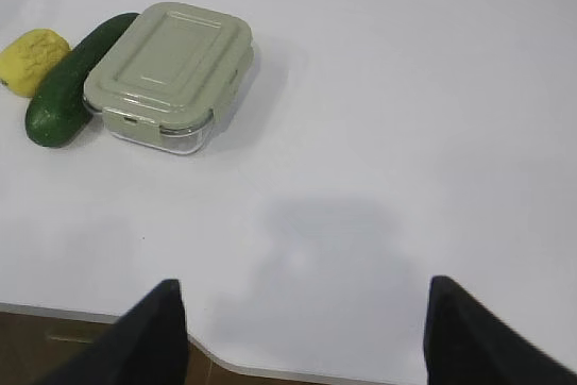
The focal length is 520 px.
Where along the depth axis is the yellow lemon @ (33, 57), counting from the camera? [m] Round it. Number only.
0.43
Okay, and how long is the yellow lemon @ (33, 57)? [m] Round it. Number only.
0.06
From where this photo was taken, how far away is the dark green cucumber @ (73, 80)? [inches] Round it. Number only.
16
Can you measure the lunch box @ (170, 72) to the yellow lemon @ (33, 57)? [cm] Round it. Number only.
13
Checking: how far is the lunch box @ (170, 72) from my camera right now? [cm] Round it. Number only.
40
